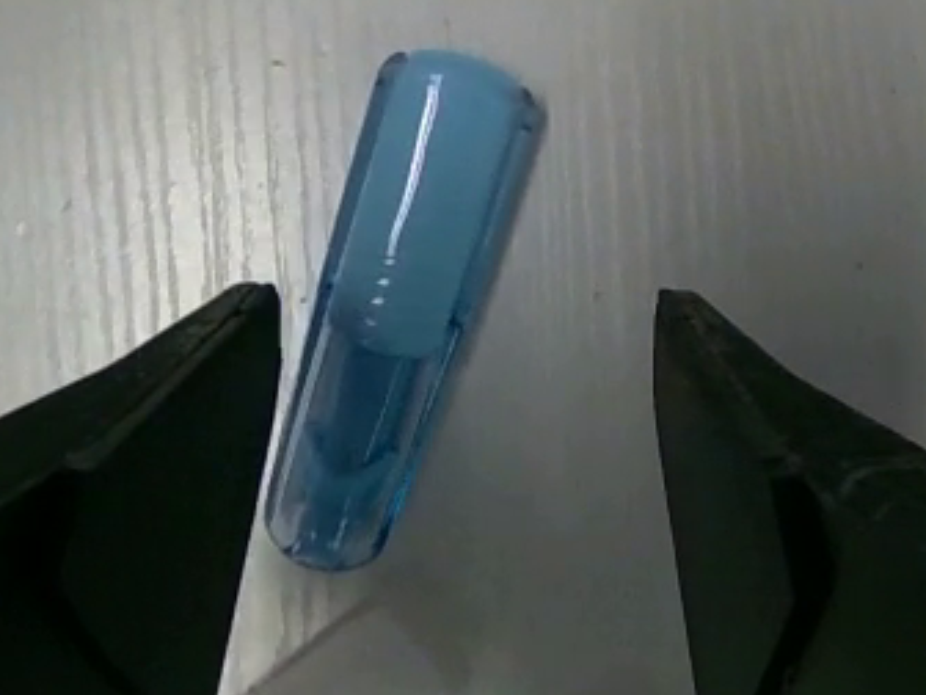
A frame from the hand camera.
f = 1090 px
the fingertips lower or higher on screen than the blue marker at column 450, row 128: Lower.
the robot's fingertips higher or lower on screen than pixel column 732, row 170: Lower.
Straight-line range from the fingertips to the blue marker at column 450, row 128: 3.5 centimetres.
